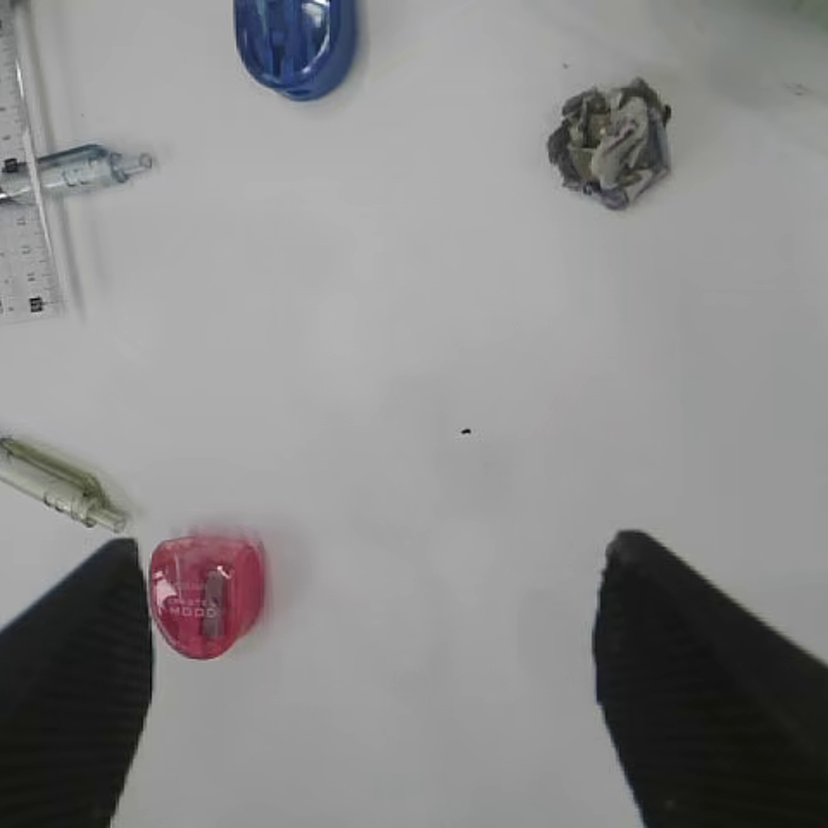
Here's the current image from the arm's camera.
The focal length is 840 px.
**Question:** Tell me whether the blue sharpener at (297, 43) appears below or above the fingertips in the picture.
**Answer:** In the picture, the blue sharpener at (297, 43) is above the fingertips.

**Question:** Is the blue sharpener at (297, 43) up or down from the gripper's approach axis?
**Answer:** The gripper should go up.

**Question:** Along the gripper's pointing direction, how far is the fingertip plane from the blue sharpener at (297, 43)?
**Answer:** Close to 18.5 cm.

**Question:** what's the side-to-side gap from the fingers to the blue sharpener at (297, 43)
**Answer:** Roughly 1.8 cm to the left.

